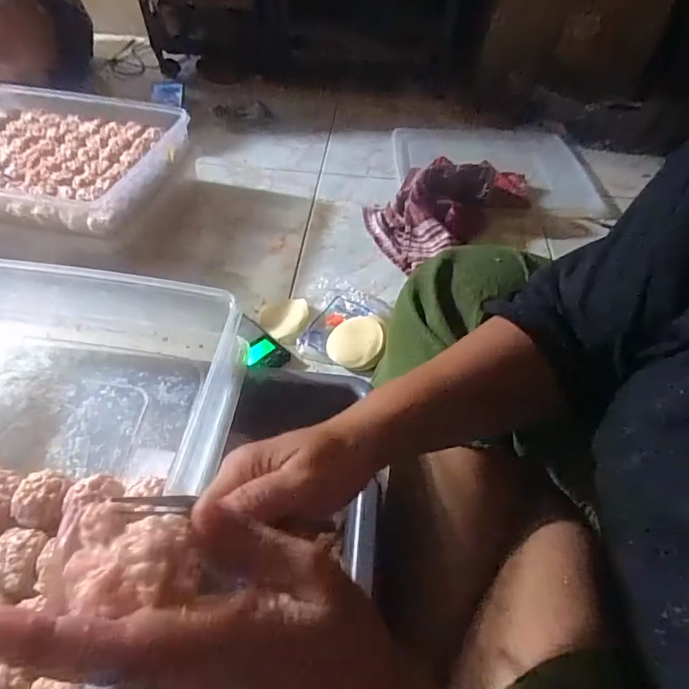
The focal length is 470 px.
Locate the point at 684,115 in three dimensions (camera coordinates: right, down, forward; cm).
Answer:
(63.7, -43.0, 88.9)

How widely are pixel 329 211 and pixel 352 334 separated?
298 mm

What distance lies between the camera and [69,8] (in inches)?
45.16

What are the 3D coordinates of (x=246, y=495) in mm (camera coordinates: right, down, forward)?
(-46, 71, 224)

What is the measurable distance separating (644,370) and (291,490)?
0.225 m

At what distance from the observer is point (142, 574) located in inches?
6.35

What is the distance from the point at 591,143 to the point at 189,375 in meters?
0.923

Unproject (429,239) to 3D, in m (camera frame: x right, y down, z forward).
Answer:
(0.132, -0.164, 0.739)

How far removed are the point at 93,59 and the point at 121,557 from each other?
149.4 cm

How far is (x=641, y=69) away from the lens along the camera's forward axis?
1.078 metres

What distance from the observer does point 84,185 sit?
27.54 inches

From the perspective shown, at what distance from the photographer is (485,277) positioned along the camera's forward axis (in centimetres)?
43.7

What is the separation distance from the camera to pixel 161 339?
1.497 ft

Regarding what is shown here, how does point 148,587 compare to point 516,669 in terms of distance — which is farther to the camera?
point 516,669

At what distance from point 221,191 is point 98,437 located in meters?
0.571

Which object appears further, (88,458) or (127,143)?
(127,143)

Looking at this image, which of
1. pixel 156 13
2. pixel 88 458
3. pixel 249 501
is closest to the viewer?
pixel 249 501

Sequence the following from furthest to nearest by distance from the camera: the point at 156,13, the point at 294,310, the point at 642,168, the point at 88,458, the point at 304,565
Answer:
the point at 156,13, the point at 642,168, the point at 294,310, the point at 88,458, the point at 304,565

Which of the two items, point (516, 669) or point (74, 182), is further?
point (74, 182)

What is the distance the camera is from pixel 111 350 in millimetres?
443

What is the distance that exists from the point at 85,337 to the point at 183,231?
1.178 ft

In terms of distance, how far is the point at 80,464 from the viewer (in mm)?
375

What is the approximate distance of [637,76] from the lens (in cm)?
108.1
